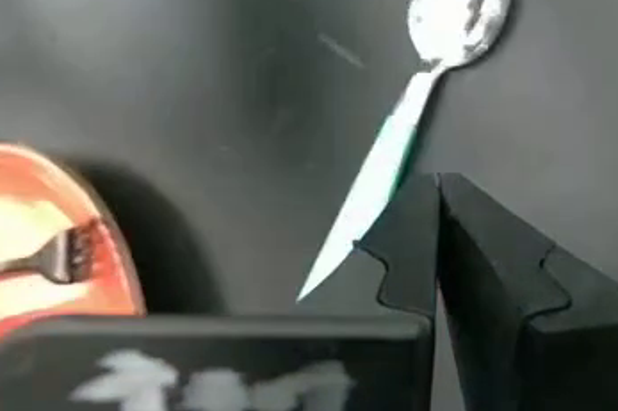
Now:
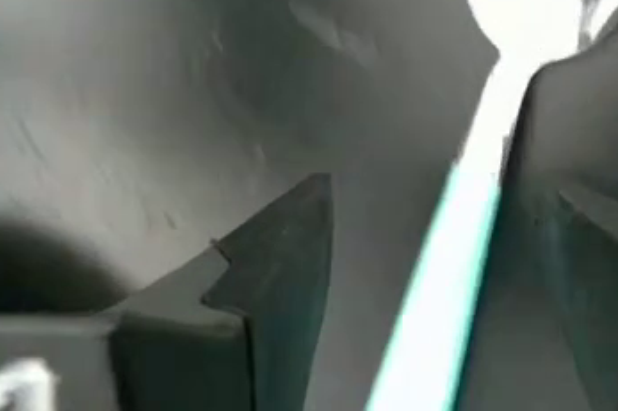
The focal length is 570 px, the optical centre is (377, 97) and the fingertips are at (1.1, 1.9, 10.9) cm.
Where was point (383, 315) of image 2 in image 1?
[335, 202]
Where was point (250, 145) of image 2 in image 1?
[275, 110]
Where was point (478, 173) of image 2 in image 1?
[403, 124]
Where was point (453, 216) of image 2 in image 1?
[384, 143]
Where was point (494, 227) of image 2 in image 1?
[408, 155]
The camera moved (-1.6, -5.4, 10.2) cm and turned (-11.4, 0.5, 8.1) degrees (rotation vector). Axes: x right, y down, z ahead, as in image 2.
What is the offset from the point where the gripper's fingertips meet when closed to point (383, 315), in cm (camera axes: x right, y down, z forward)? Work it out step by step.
Match in image 1: (335, 202)
Lens distortion: small
With the camera's turn undone = (335, 202) rotated by (11.4, -0.5, -8.1) degrees = (338, 93)
Shift in y = 93 − 315 = -222 px
Pixels from centre = 93 − 97 = -4 px
Depth = (focal length × move down − pixels from centre × move ahead) ÷ shift = (570 × (-5.4) − (-4) × 10.2) ÷ (-222) = (-3078 − (-40.8)) ÷ (-222) = -3037.2 ÷ (-222) = 13.7 cm
Right of the camera = (x − centre x) × depth ÷ focal length = (383 − 377) × 13.7 ÷ 570 = 0.1 cm
Down from the camera = (y − centre y) × depth ÷ focal length = (315 − 97) × 13.7 ÷ 570 = 5.2 cm
From the fingertips = (right, down, depth) − fingertips = (0.1, 5.2, 13.7) − (1.1, 1.9, 10.9) = (-1.0, 3.3, 2.8) cm
If I closed now, would that point be between the fingertips? no
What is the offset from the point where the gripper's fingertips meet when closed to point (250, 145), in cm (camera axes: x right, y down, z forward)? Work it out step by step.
Match in image 1: (275, 110)
Lens distortion: small
With the camera's turn undone = (275, 110) rotated by (11.4, -0.5, -8.1) degrees = (263, 11)
Shift in y = 11 − 145 = -134 px
Pixels from centre = 11 − 97 = -86 px
Depth = (focal length × move down − pixels from centre × move ahead) ÷ shift = (570 × (-5.4) − (-86) × 10.2) ÷ (-134) = (-3078 − (-877.2)) ÷ (-134) = -2200.8 ÷ (-134) = 16.4 cm
Right of the camera = (x − centre x) × depth ÷ focal length = (250 − 377) × 16.4 ÷ 570 = -3.7 cm
Down from the camera = (y − centre y) × depth ÷ focal length = (145 − 97) × 16.4 ÷ 570 = 1.4 cm
From the fingertips = (right, down, depth) − fingertips = (-3.7, 1.4, 16.4) − (1.1, 1.9, 10.9) = (-4.8, -0.5, 5.5) cm
If I closed now, would that point be between the fingertips? no
